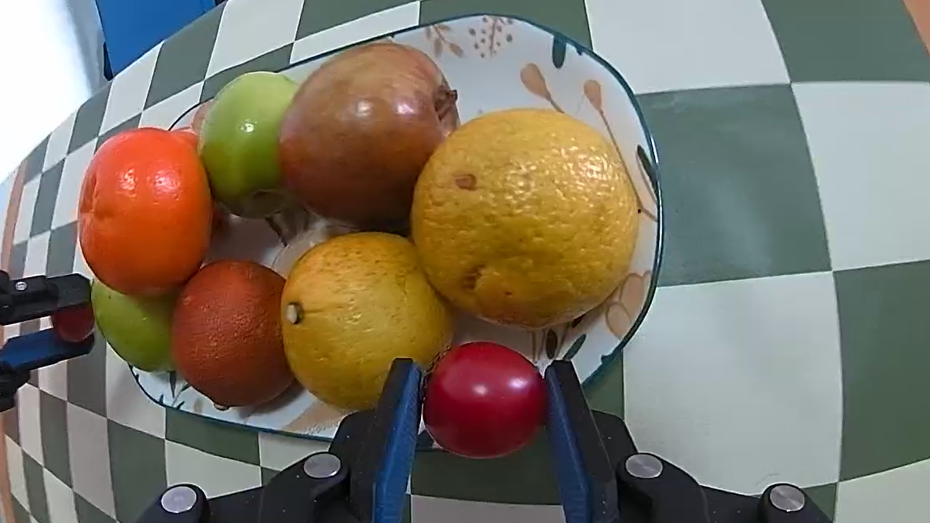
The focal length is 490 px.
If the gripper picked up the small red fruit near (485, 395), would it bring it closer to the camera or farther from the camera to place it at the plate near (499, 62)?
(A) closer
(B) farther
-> (B)
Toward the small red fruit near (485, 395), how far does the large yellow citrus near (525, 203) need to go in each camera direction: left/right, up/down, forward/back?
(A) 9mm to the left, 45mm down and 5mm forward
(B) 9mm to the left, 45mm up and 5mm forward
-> (A)
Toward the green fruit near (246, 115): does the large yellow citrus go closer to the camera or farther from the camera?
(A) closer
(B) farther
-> (B)
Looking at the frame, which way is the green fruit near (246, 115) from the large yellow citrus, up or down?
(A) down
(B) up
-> (B)
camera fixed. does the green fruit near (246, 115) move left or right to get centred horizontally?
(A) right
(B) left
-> (A)
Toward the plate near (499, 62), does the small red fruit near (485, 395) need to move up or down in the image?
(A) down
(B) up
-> (B)
